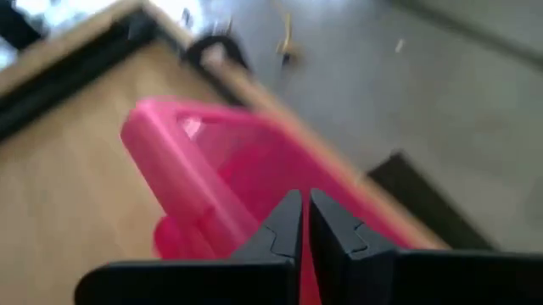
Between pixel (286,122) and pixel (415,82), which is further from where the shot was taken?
pixel (415,82)

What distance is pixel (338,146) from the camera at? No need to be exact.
1.2 m

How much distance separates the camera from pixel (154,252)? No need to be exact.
0.3 m

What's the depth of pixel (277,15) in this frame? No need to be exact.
1.7 m

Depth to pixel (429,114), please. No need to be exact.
1.2 m

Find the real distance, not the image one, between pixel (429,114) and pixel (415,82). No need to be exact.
0.2 m

